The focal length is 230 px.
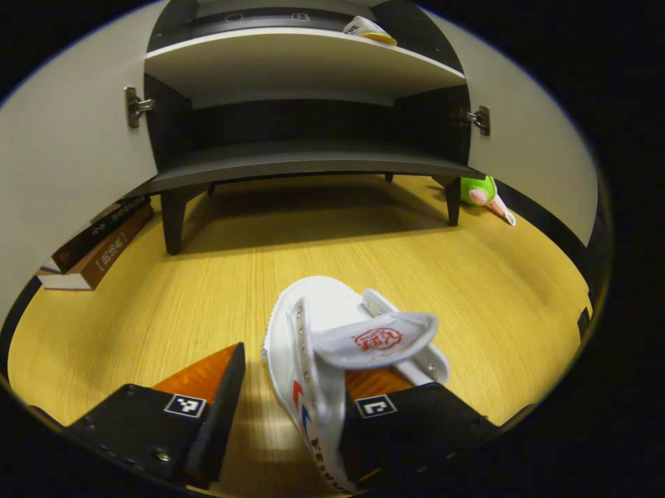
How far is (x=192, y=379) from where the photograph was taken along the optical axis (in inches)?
3.11

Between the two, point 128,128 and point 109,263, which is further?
point 109,263

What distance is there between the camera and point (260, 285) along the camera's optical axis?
20.7cm

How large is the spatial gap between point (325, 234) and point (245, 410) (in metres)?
0.239

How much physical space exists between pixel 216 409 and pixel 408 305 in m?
0.180

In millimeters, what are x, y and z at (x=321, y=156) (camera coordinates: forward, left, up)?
(220, 8, 113)

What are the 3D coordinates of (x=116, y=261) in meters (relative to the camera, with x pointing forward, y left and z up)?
(0.214, 0.319, -0.019)

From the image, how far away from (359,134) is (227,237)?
378 millimetres

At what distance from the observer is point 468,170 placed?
25.7cm

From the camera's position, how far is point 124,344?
11.9cm

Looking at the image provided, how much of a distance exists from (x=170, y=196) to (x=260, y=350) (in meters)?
0.221

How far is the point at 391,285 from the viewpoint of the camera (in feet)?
0.710

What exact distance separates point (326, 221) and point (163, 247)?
0.800ft

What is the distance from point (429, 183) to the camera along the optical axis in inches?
19.78

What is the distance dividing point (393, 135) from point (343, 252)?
0.378m

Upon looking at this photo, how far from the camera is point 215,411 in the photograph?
0.058 m

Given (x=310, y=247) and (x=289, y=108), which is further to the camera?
(x=289, y=108)

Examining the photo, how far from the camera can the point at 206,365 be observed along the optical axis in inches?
3.80

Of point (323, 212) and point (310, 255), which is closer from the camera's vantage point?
point (310, 255)

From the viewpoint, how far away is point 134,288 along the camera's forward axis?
180 millimetres

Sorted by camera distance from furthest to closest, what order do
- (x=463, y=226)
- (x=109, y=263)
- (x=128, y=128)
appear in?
(x=463, y=226) > (x=109, y=263) > (x=128, y=128)

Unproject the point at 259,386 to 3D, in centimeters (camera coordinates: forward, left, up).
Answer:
(12.3, 4.7, -11.3)

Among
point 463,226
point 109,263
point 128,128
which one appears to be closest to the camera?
point 128,128
